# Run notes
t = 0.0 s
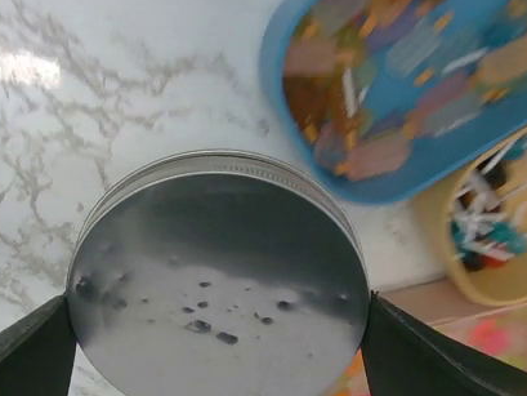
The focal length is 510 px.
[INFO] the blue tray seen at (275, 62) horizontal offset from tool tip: Right by 0.022 metres
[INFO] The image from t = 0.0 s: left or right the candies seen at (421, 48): Right
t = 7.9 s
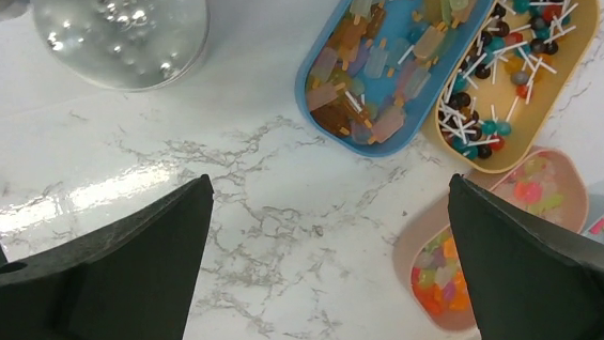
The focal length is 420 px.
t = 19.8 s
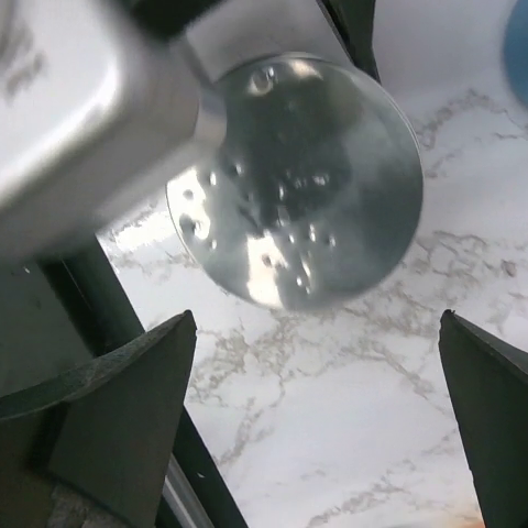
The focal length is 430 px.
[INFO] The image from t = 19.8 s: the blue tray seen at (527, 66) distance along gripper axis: 0.108 metres
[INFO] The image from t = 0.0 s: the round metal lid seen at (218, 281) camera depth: 0.131 metres
